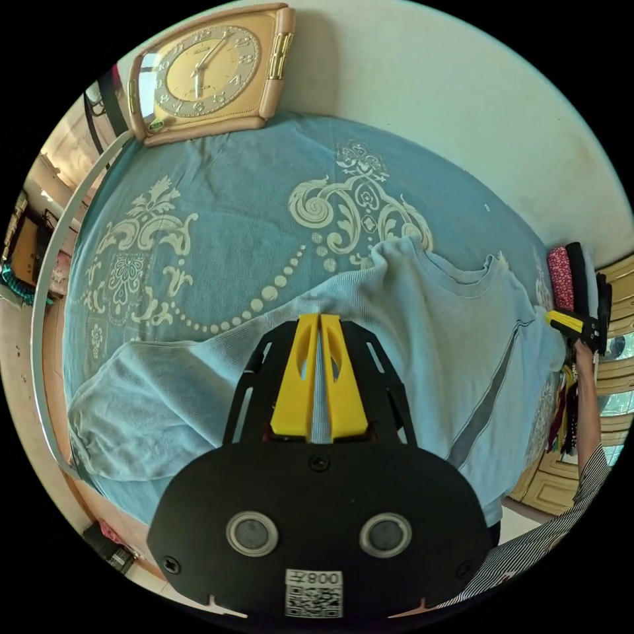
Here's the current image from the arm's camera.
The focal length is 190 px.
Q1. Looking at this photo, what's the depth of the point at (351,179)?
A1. 29.4 cm

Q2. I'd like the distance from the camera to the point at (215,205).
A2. 25.2 cm

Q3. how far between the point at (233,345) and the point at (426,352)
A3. 29.1 cm

